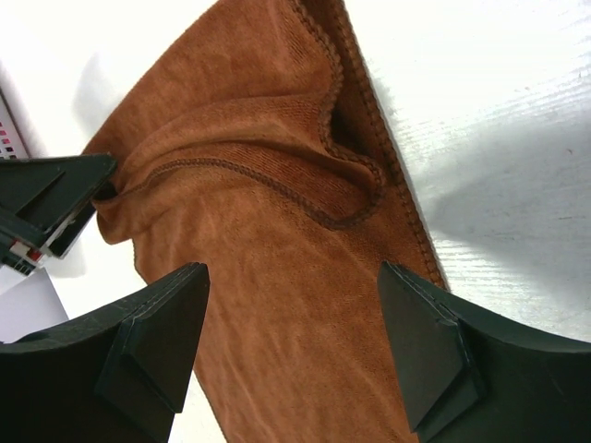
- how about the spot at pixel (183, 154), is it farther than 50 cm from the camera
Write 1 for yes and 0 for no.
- 0
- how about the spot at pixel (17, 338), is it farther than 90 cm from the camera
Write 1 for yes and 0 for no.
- 0
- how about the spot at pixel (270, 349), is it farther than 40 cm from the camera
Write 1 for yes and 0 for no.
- 0
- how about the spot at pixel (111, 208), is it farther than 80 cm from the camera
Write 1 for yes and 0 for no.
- 0
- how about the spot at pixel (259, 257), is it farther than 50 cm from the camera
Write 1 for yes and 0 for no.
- 0
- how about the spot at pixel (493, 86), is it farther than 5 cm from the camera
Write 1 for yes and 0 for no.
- 1
